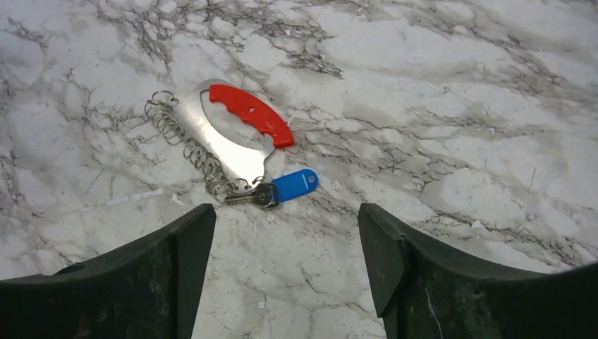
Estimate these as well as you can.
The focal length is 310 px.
Can you tell how far the spot at (x=72, y=170) is from the camera?

0.330 metres

Estimate how far from the lens the spot at (x=497, y=203) is.

0.258 metres

I want to know how far the spot at (x=256, y=151) is from the camera.

0.304 metres

